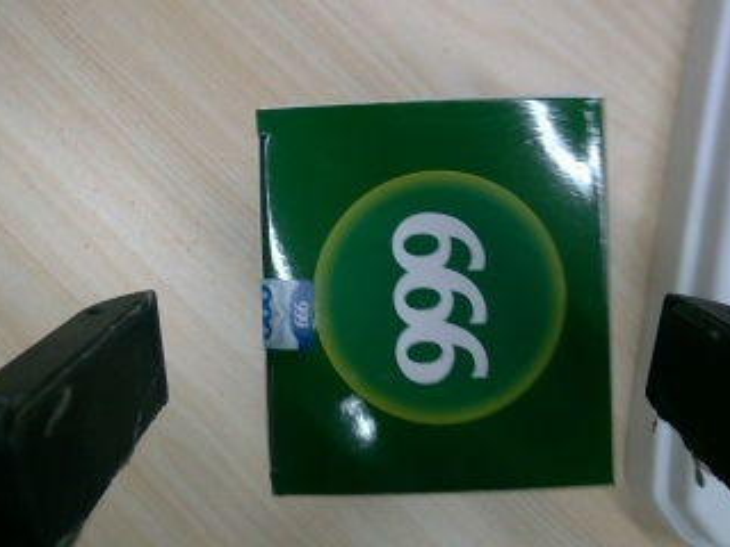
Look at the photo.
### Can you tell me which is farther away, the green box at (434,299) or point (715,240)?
point (715,240)

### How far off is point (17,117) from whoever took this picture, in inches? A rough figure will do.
about 7in

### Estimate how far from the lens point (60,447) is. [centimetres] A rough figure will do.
about 6cm

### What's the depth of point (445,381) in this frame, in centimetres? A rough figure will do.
about 11cm

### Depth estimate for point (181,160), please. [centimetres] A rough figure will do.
about 18cm

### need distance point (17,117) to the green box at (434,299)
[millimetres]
about 175mm

